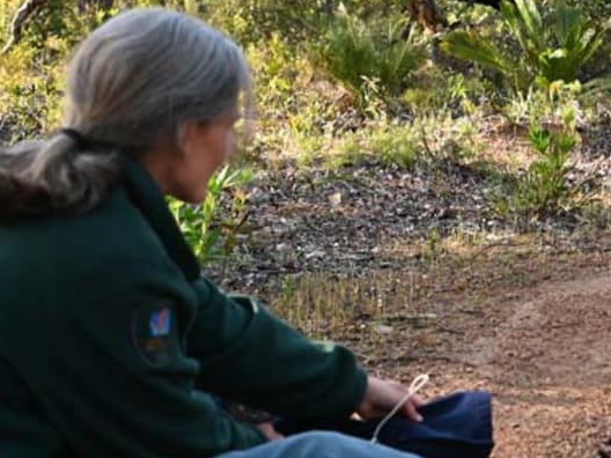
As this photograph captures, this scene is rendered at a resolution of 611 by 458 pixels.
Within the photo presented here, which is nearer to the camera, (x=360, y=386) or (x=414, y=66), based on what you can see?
(x=360, y=386)

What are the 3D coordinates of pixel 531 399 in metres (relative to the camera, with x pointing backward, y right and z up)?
(-4.26, 0.73, -0.55)

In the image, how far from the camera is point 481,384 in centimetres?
447

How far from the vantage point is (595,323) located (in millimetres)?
5158

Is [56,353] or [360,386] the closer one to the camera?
[56,353]

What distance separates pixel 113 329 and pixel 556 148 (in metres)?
5.22

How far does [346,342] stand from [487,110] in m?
5.85

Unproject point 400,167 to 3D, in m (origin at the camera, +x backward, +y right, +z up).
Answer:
(-8.49, 0.60, 0.39)

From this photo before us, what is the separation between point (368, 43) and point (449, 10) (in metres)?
2.73

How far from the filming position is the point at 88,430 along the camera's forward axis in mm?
2521

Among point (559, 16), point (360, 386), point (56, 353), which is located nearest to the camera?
point (56, 353)

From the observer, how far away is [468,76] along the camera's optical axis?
37.6 ft

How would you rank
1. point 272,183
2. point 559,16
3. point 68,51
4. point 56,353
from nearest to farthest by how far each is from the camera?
point 56,353, point 272,183, point 559,16, point 68,51

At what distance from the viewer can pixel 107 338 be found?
243 cm

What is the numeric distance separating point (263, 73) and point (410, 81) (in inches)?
51.5

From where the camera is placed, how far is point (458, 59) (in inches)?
481

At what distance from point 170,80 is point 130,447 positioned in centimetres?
69

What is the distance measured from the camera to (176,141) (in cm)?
263

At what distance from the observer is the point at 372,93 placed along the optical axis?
10.7 m

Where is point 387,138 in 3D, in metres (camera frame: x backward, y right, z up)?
(-8.73, 0.53, 0.59)

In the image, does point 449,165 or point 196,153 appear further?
point 449,165

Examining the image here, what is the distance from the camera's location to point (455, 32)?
11.0 metres

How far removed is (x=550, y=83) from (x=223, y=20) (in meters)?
4.13
